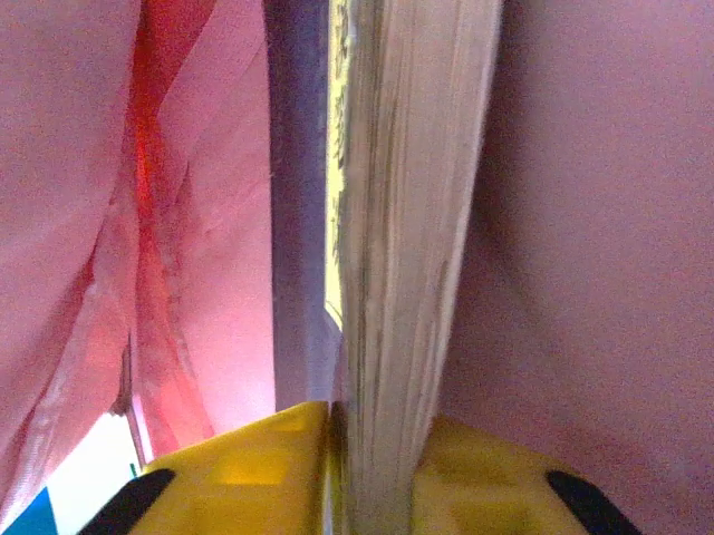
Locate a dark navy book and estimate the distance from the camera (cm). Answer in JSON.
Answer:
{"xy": [407, 223], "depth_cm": 6.1}

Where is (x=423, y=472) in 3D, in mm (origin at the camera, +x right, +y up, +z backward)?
(10, -31, -64)

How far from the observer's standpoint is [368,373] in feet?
0.210

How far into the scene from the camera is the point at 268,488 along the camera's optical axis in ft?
0.198

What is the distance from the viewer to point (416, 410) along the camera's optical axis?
66 millimetres

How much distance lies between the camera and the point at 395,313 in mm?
63

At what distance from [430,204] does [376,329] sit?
1.9 cm

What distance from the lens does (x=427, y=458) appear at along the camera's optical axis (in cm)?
6.8

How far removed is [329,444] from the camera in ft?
0.271

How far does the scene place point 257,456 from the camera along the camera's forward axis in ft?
0.234

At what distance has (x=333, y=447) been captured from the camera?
0.277 feet

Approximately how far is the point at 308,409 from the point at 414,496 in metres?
0.031

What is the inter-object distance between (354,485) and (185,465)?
0.026m

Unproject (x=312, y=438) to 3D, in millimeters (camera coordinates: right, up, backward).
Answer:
(-7, -29, -74)
